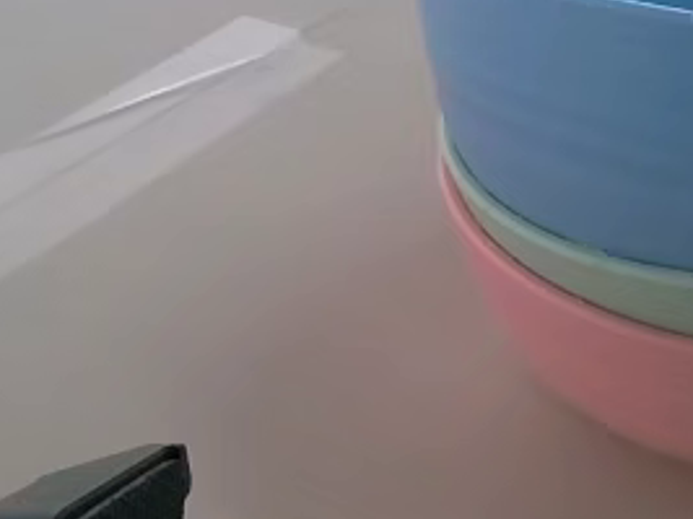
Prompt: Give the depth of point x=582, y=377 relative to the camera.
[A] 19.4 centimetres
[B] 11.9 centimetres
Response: A

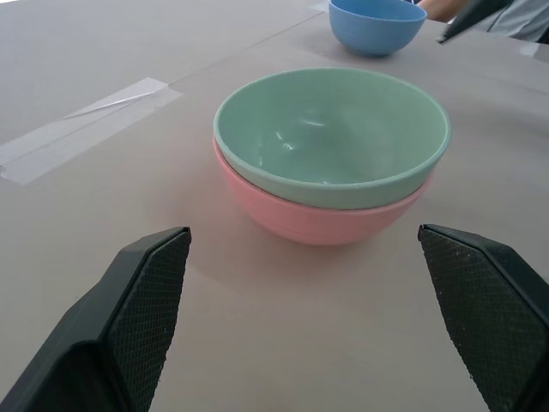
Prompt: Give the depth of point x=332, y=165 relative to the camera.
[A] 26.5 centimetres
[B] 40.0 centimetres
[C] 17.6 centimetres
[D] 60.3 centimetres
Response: A

